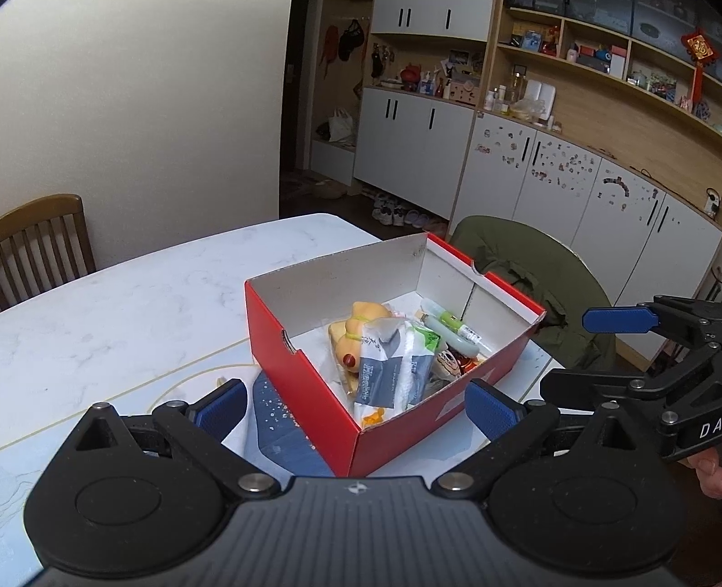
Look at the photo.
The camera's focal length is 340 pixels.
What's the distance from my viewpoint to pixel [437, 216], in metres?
2.366 metres.

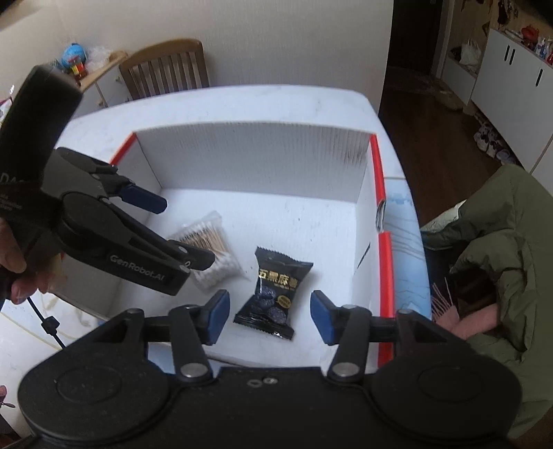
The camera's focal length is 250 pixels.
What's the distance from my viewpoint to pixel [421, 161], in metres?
1.372 metres.

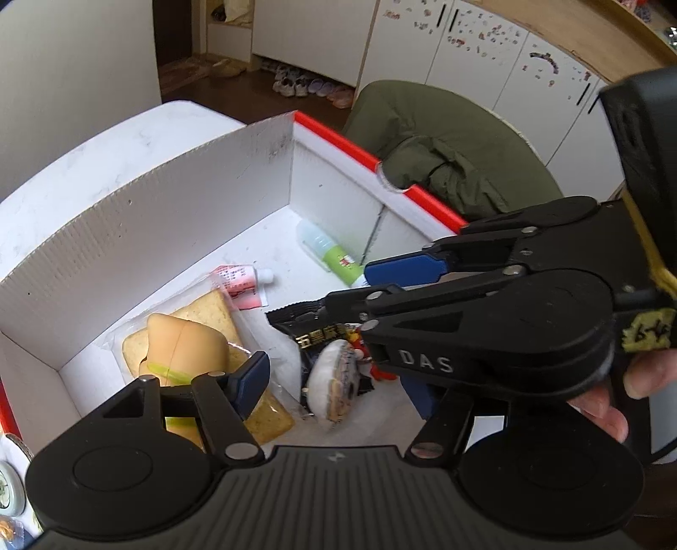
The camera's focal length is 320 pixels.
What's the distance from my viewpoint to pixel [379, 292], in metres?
0.145 metres.

